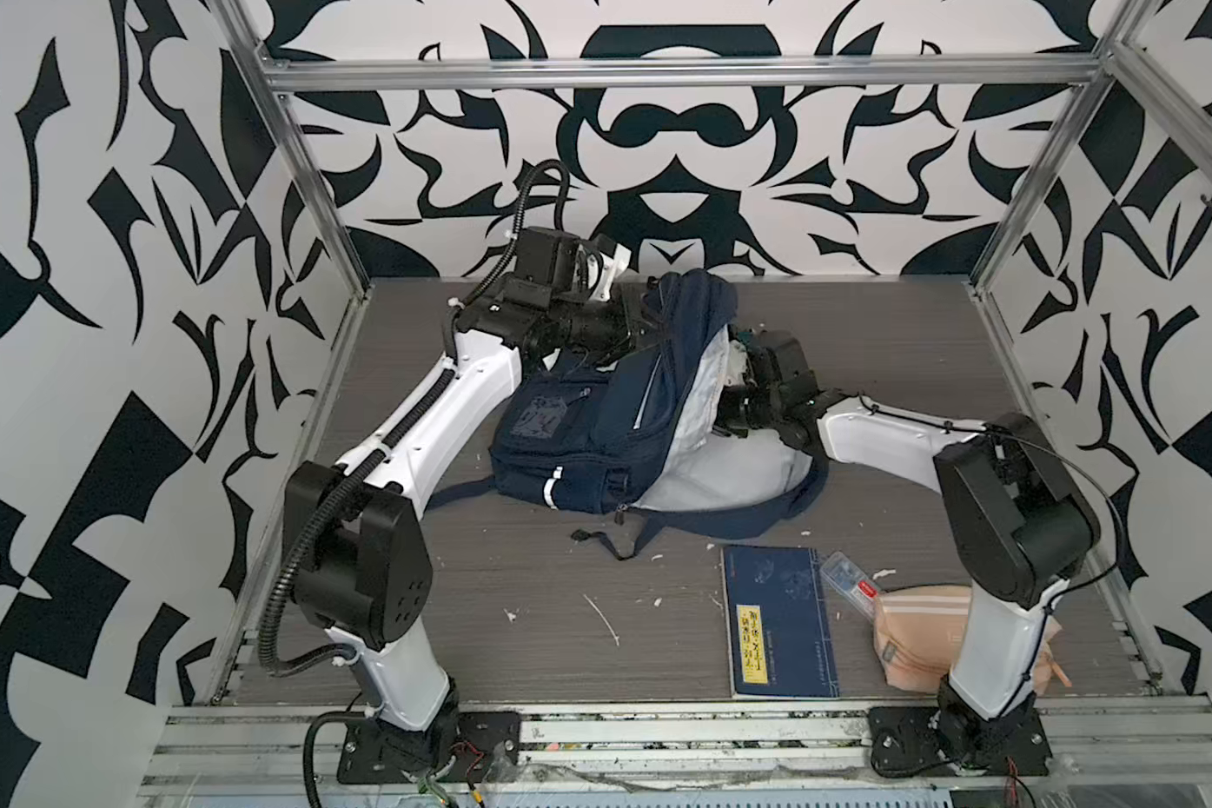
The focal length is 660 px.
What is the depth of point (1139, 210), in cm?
90.4
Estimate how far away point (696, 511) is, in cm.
88.1
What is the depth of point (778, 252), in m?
1.254
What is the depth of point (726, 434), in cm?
89.1
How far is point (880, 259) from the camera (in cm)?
126.5
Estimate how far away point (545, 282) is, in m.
0.665
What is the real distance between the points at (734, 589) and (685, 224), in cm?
62.8
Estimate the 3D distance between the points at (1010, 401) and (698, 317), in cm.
61.7
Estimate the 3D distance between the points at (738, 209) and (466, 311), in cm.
68.7
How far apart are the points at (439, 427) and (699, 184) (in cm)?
75.9
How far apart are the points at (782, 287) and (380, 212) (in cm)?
75.4
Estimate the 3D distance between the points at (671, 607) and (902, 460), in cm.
40.1
